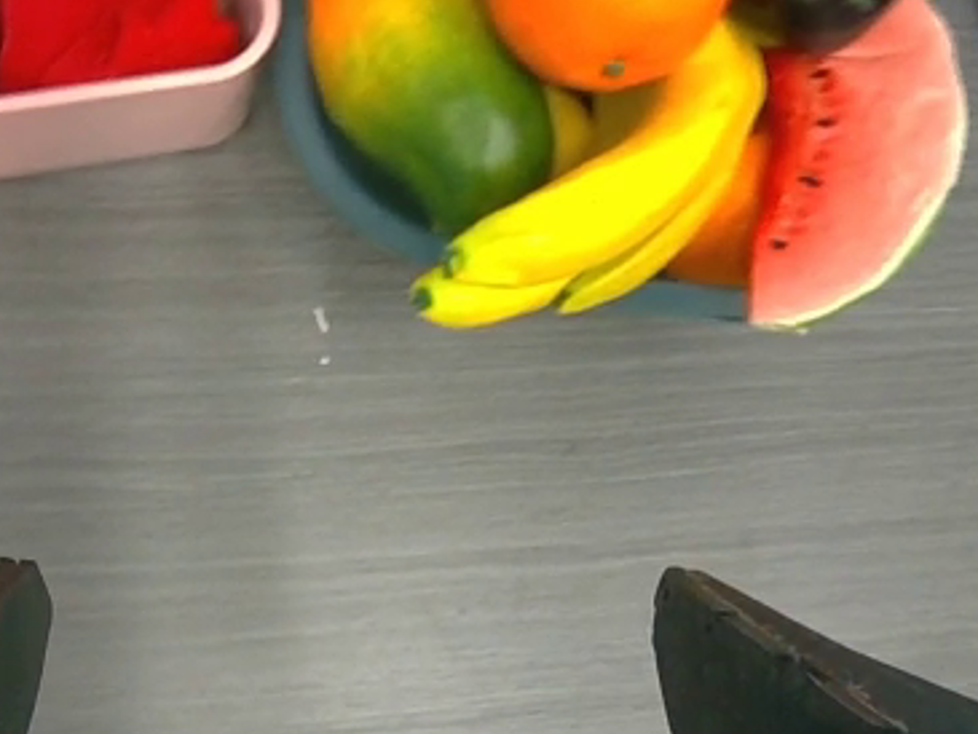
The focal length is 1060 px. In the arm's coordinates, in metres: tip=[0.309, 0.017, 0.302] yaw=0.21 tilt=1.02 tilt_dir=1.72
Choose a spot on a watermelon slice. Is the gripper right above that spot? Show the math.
Watermelon slice: at (869, 116)
Where the gripper would land: (286, 598)
Error right in the image ~ 0.199 m
Error up in the image ~ 0.166 m
Image right, in the arm's axes = (cos(yaw), sin(yaw)) = (cos(0.21), sin(0.21)) = (0.978, 0.208)
Image up, in the arm's axes = (-sin(yaw), cos(yaw)) = (-0.208, 0.978)
Move = error right * image right + error up * image up = 0.199 * (0.978, 0.208) + 0.166 * (-0.208, 0.978) = (0.160, 0.204) m
Target = tip + move = (0.309, 0.017) + (0.160, 0.204) = (0.469, 0.221) m
Distance to move = sqrt(0.160**2 + 0.204**2) = 0.259 m
Lined up (within 0.02 m)? 0.259 >= 0.02, so no
